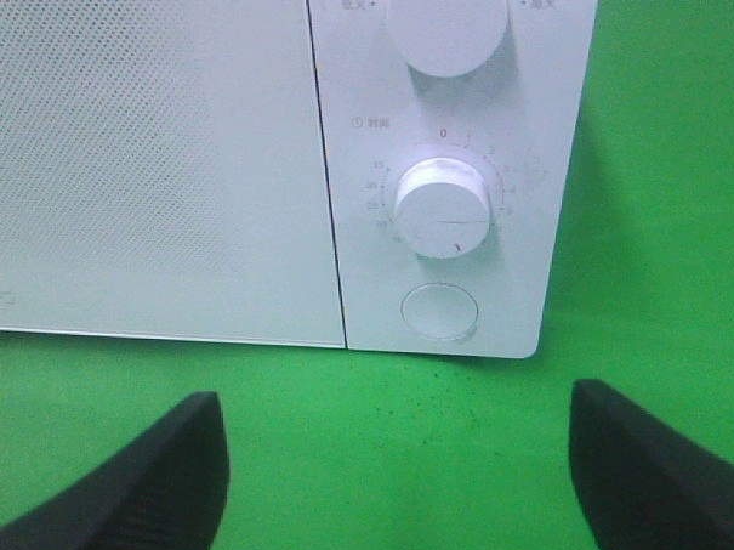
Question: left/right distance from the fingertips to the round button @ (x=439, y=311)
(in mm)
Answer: 22 millimetres to the right

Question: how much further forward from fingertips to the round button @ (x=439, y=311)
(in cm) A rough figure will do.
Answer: 16 centimetres

